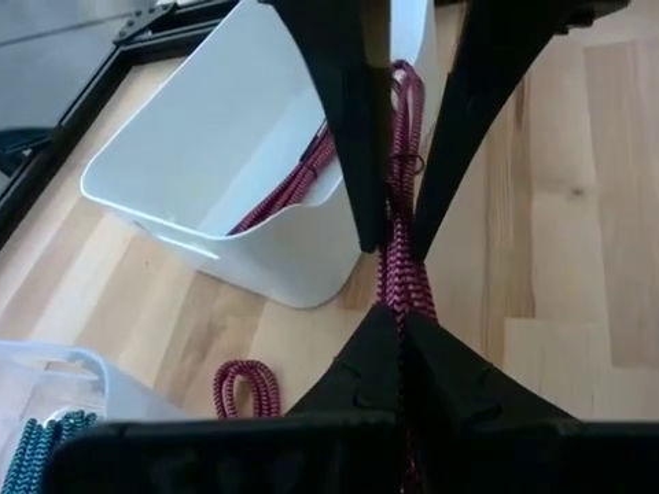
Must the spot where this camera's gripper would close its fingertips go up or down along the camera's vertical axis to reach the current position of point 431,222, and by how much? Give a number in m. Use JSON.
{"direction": "up", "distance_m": 0.027}

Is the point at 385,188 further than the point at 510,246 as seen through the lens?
No

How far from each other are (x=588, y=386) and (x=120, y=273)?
0.30 meters

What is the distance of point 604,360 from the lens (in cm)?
18.0

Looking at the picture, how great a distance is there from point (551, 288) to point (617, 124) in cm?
11.7

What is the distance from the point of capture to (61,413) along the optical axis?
26.0 centimetres

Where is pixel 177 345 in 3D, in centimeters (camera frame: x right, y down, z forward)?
(-8.8, 5.8, 26.7)

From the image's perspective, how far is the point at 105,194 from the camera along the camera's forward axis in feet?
0.82

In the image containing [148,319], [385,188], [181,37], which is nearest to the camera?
[385,188]

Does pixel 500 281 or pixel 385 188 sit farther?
pixel 500 281

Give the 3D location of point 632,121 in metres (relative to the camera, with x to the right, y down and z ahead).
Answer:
(0.175, -0.073, 0.243)

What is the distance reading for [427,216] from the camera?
121mm

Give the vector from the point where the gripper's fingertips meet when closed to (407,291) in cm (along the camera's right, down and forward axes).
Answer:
(0.1, -0.9, 0.5)

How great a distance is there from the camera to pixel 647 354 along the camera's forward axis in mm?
175

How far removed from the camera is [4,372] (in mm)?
307

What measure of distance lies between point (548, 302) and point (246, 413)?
15.7 cm

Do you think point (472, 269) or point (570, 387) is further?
point (472, 269)

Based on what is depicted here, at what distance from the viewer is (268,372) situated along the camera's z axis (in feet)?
0.76

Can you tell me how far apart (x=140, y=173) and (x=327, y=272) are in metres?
0.13

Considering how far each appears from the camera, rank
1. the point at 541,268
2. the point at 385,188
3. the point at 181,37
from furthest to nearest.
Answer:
the point at 181,37
the point at 541,268
the point at 385,188

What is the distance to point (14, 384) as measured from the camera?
29.7cm

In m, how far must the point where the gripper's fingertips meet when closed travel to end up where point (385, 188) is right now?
0.04

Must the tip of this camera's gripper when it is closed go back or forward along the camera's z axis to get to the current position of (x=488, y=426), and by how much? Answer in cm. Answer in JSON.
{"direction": "back", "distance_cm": 5.4}

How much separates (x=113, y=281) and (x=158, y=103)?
0.425 ft

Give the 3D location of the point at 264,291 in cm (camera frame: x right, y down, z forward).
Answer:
(-3.6, 2.5, 25.0)

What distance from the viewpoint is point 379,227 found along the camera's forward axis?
12.9 centimetres

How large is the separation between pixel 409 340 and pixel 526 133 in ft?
0.74
